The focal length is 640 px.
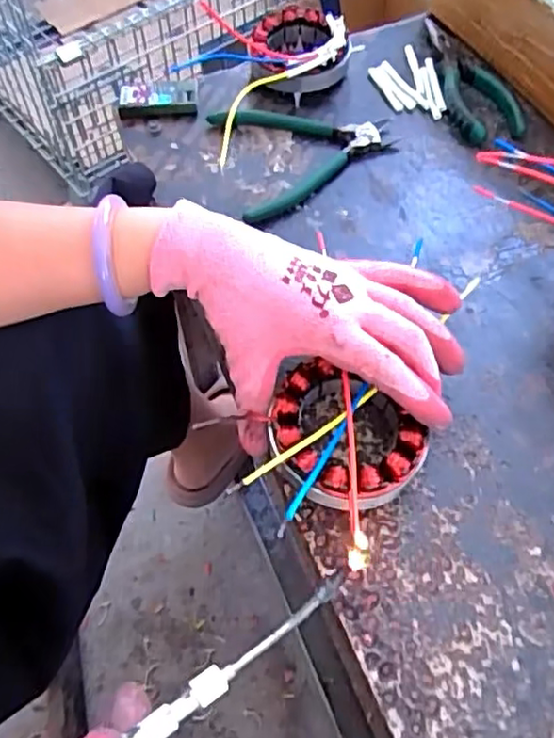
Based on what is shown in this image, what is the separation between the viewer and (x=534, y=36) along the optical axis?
0.48 meters

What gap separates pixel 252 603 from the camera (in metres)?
0.88

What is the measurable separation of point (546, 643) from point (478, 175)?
32.7cm

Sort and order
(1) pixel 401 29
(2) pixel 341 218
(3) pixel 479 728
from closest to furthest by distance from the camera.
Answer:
(3) pixel 479 728, (2) pixel 341 218, (1) pixel 401 29

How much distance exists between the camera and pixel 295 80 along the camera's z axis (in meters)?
0.51

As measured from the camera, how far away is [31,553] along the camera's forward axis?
41.1cm

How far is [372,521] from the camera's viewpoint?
0.36 m

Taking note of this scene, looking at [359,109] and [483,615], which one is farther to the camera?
[359,109]

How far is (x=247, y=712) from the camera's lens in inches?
31.55

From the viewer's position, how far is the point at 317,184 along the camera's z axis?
484mm

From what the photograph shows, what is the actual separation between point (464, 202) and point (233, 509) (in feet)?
1.92

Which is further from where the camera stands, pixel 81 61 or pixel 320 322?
pixel 81 61

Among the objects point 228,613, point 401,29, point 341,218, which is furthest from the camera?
point 228,613

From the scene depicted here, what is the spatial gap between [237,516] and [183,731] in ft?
0.88

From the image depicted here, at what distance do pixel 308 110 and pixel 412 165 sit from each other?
4.06 inches

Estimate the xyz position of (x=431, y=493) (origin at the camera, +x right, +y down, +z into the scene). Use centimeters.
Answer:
(8.6, 6.9, 36.9)

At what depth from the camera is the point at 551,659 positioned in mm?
329

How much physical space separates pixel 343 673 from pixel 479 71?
0.60 m

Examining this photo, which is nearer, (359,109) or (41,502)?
(41,502)

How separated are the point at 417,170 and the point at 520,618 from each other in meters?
0.32

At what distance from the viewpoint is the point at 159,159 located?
0.50 meters

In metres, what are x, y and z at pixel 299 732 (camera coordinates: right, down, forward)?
(0.024, 0.433, 0.798)

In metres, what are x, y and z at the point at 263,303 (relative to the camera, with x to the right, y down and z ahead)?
(-0.008, -0.035, 0.334)
